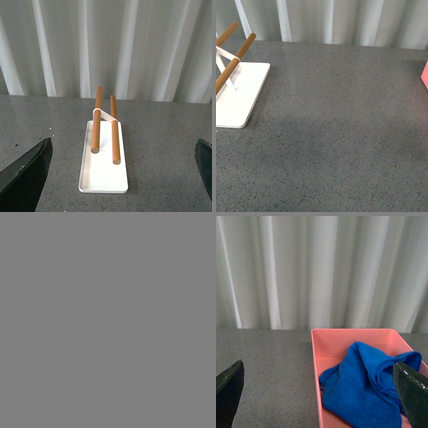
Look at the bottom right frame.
Operator: How far to the side of the end effector does the towel at (363, 386) lie (m)? Return JSON. Count right as positive.
Robot: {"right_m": 0.136}
Operator: How far in front of the tool tip does the towel at (363, 386) sit along the tool axis, ignoring sideways offset (m)? Return JSON.
Robot: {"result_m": 0.210}
Operator: Per the end effector's camera, does it need to go up or down to point at the towel at (363, 386)? Return JSON.
Robot: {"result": "down"}
